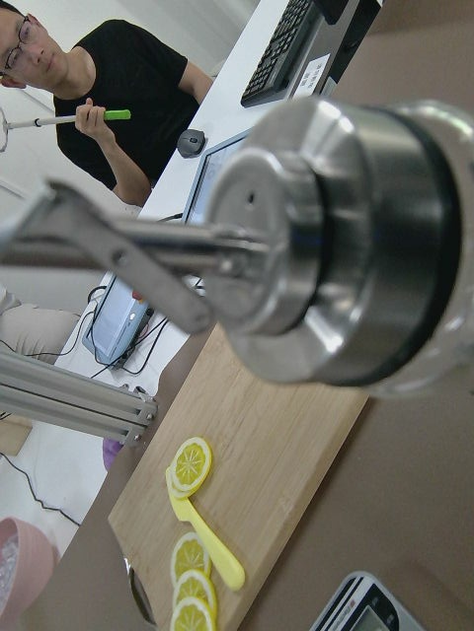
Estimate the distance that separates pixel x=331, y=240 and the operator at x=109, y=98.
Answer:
~1.420 metres
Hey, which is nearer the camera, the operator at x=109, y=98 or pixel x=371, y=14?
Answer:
pixel x=371, y=14
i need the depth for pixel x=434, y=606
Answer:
~0.306 metres
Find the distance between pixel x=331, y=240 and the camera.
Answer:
~0.153 metres
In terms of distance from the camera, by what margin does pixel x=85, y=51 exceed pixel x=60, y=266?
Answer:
~1.206 metres
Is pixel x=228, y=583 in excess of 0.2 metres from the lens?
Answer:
yes
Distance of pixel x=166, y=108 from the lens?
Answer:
~1.417 metres
